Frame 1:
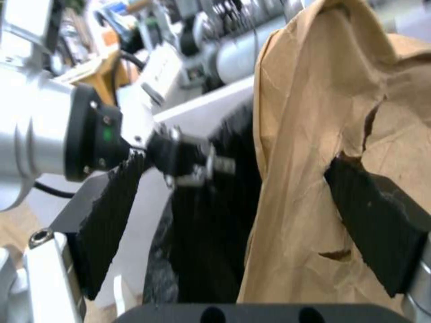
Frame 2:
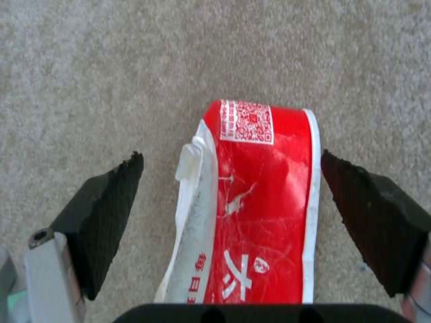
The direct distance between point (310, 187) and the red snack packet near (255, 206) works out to thirty-eight millimetres.
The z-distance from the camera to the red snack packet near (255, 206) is one hundred forty-five millimetres.
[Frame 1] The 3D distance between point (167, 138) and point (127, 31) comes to three thousand one hundred twenty millimetres.
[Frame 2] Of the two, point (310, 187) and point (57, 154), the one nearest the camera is point (310, 187).
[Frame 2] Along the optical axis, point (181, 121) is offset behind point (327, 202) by twenty-seven millimetres.
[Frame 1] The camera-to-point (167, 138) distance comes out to two hundred twenty millimetres.
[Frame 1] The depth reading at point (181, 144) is two hundred twenty-two millimetres.
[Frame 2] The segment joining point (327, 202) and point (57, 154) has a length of two hundred thirty-three millimetres.
